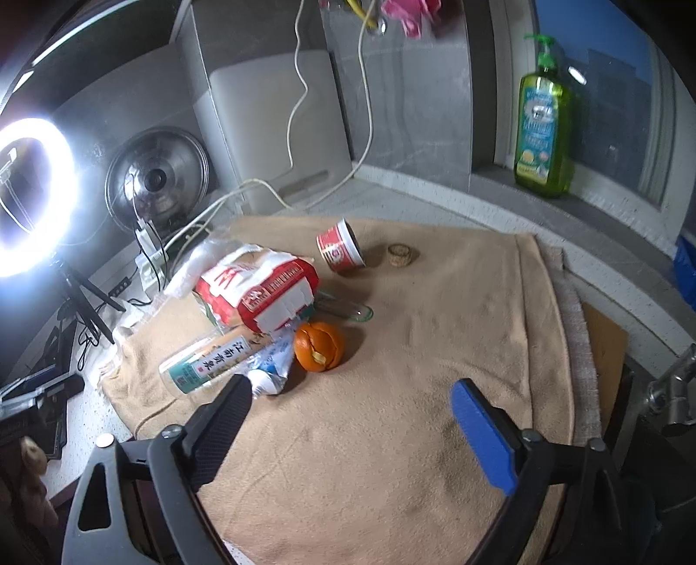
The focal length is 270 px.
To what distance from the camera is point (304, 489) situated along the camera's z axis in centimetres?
17.4

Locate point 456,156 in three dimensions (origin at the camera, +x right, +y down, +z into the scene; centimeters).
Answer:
(19.3, -26.3, 40.5)

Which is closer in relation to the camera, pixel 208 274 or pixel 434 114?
pixel 208 274

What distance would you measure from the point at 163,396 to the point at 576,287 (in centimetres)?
59.6

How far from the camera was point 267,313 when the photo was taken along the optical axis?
229 millimetres

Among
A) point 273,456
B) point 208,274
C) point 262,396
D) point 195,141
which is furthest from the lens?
point 195,141

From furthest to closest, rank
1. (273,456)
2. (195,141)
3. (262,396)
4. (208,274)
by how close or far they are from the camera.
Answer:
(195,141) → (208,274) → (262,396) → (273,456)

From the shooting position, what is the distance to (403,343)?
0.268 meters

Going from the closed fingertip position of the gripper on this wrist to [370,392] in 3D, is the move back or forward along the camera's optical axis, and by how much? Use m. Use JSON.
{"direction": "forward", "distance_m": 0.104}

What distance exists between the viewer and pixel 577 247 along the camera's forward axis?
299 mm

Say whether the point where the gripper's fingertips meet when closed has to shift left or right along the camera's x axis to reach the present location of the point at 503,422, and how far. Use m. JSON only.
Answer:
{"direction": "right", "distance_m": 0.051}

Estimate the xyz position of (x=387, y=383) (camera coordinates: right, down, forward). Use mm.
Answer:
(35, 76, 237)

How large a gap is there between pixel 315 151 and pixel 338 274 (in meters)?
0.361

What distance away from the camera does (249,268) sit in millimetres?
271

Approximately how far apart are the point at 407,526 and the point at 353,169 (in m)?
0.708

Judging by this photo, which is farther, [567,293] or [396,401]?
[567,293]

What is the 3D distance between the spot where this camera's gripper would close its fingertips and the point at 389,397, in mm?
114

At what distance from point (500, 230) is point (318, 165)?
0.427 meters

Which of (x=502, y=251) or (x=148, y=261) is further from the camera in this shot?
(x=148, y=261)

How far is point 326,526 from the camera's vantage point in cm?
14.9

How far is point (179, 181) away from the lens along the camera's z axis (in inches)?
21.65

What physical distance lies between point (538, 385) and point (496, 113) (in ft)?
1.600

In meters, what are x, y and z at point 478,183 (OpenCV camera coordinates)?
(0.229, -0.211, 0.404)

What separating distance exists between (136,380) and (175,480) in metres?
0.335

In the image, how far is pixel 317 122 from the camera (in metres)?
0.503

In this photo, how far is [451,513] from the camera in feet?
0.471

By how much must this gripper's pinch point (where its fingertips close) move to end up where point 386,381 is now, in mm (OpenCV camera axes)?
(33, 38, 109)
